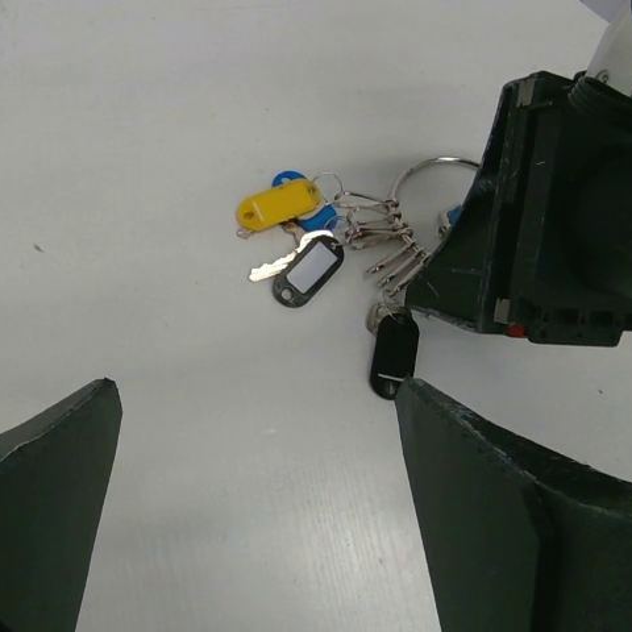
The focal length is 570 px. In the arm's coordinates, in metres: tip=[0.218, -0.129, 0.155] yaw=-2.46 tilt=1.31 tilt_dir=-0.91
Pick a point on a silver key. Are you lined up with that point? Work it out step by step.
Silver key: at (262, 273)
Where the gripper would land, going straight down: (242, 479)
Offset right in the image ≈ 0.009 m
Offset up in the image ≈ 0.110 m
Image right, in the arm's axes = (cos(yaw), sin(yaw)) = (cos(-2.46), sin(-2.46)) = (-0.777, -0.630)
Image up, in the arm's axes = (-sin(yaw), cos(yaw)) = (0.630, -0.777)
Move = offset right × image right + offset up × image up = 0.009 × (-0.777, -0.630) + 0.110 × (0.630, -0.777) = (0.062, -0.091) m
Target = tip + move = (0.218, -0.129) + (0.062, -0.091) = (0.280, -0.220) m
Length of the move = √(0.062² + (-0.091)²) = 0.110 m
Lined up (within 0.02 m)? 0.110 ≥ 0.02, so no
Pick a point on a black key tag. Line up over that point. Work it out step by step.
Black key tag: at (296, 283)
Where the gripper would land, going straight down: (242, 479)
Offset right in the image ≈ 0.027 m
Offset up in the image ≈ 0.103 m
Image right, in the arm's axes = (cos(yaw), sin(yaw)) = (cos(-2.46), sin(-2.46)) = (-0.777, -0.630)
Image up, in the arm's axes = (-sin(yaw), cos(yaw)) = (0.630, -0.777)
Move = offset right × image right + offset up × image up = 0.027 × (-0.777, -0.630) + 0.103 × (0.630, -0.777) = (0.044, -0.097) m
Target = tip + move = (0.218, -0.129) + (0.044, -0.097) = (0.262, -0.226) m
Length of the move = √(0.044² + (-0.097)²) = 0.107 m
Lined up already (within 0.02 m)? 0.107 ≥ 0.02, so no
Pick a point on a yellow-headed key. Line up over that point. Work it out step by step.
Yellow-headed key: at (274, 207)
Where the gripper would land, going straight down: (242, 479)
Offset right in the image ≈ 0.014 m
Offset up in the image ≈ 0.148 m
Image right, in the arm's axes = (cos(yaw), sin(yaw)) = (cos(-2.46), sin(-2.46)) = (-0.777, -0.630)
Image up, in the arm's axes = (-sin(yaw), cos(yaw)) = (0.630, -0.777)
Move = offset right × image right + offset up × image up = 0.014 × (-0.777, -0.630) + 0.148 × (0.630, -0.777) = (0.082, -0.124) m
Target = tip + move = (0.218, -0.129) + (0.082, -0.124) = (0.300, -0.253) m
Length of the move = √(0.082² + (-0.124)²) = 0.149 m
Lined up already (within 0.02 m)? 0.149 ≥ 0.02, so no
